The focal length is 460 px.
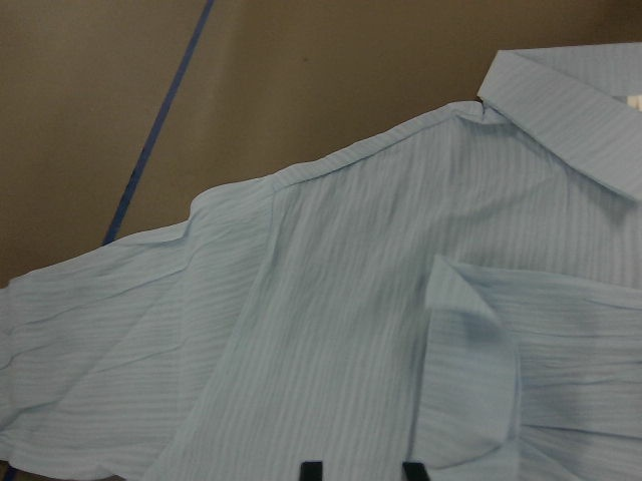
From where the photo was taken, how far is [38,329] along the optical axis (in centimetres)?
35.8

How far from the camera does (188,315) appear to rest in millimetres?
322

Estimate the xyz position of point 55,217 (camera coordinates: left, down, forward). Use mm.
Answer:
(231, -18, 402)

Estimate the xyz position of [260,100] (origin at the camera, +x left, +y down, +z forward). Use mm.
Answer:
(50, -112, 376)

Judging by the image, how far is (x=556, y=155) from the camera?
0.28m

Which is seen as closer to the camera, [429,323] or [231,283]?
[429,323]

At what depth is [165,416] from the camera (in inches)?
11.82

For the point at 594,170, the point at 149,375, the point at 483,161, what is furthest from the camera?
the point at 149,375

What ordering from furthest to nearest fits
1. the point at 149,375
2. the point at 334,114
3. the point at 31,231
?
the point at 31,231
the point at 334,114
the point at 149,375

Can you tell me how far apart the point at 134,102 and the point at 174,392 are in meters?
0.27

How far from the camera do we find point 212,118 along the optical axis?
38.5 cm

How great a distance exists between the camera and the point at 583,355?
9.37 inches

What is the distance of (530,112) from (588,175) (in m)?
0.05

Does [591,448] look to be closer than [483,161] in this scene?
Yes

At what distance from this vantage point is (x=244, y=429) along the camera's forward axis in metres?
0.28

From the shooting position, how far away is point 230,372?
11.60 inches

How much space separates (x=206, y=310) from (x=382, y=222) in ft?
0.44

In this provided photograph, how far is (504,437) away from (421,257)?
0.11 meters

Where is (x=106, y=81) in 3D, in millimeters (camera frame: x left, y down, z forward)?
(208, -152, 447)

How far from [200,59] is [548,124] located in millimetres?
295

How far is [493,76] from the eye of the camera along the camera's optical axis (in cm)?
30.9

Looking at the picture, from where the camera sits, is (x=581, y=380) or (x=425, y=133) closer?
(x=581, y=380)

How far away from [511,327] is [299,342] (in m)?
0.12
